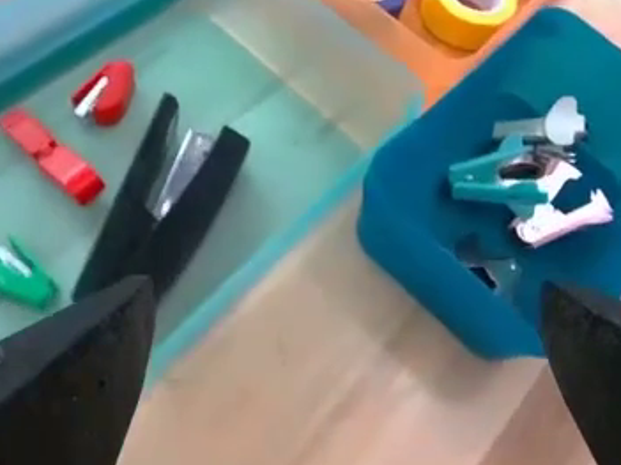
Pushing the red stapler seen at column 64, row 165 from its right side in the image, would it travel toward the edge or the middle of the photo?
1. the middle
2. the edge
2
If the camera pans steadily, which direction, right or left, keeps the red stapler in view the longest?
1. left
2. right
1
